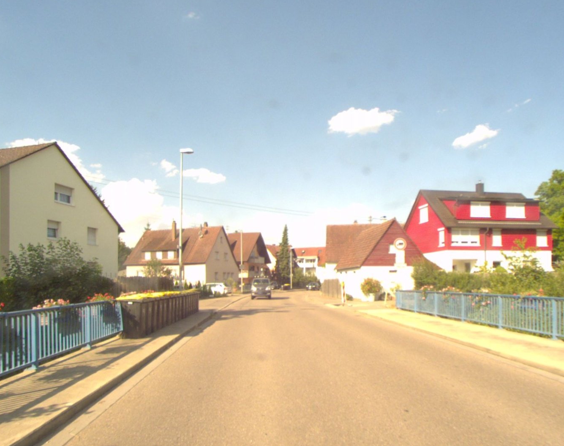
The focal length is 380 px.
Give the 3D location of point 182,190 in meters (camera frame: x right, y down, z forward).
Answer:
(-4.97, -1.52, 19.65)

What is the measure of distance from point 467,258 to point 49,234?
34194mm

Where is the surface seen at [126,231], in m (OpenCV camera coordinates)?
(-13.51, 0.81, 33.69)

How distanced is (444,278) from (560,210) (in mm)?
41673

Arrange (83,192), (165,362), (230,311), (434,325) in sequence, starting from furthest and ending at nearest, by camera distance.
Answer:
(83,192) > (230,311) > (434,325) > (165,362)

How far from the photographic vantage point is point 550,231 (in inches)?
1413

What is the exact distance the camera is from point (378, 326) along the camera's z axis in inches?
528

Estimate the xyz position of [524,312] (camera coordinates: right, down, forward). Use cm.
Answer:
(630, 231, 970)

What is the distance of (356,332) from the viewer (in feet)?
38.2

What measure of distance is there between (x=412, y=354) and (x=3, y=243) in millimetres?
24356

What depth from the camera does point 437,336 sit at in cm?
1060

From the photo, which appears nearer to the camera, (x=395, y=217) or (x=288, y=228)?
(x=395, y=217)

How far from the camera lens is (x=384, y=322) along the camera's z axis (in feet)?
48.4

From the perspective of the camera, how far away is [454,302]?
527 inches

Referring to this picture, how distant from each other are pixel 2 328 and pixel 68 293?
39.4 feet

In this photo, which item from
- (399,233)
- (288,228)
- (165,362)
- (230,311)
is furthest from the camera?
(288,228)

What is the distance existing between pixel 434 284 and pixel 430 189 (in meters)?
23.0

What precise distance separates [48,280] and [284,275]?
60.9m

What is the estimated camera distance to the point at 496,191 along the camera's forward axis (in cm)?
3991

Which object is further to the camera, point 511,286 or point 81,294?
point 81,294

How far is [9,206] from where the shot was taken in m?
23.6

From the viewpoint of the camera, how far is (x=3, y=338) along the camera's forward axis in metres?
5.47

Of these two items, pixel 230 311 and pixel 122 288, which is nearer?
pixel 122 288
